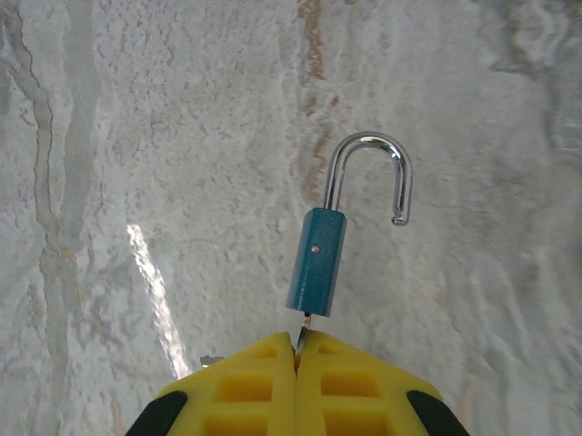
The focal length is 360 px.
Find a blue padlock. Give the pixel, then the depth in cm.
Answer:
[316, 262], 8.4 cm

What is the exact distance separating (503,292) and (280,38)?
0.128m

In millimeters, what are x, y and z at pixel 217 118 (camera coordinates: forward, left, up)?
(140, 30, 39)

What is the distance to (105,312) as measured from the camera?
126 millimetres

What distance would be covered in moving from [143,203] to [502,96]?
0.143 meters

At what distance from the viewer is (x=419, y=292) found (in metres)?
0.122

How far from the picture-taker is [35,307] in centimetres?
12.8

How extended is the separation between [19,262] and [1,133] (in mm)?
55

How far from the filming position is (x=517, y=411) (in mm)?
113

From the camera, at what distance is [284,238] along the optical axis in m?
0.129

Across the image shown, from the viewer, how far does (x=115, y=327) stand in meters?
0.125

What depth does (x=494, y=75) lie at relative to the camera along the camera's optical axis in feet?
0.448

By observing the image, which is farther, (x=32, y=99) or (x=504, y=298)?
(x=32, y=99)

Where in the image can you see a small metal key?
(301, 328)

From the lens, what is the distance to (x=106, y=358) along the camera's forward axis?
0.403 ft

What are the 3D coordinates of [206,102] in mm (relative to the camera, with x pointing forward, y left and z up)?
(141, 34, 46)

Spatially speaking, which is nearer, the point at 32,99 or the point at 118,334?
the point at 118,334
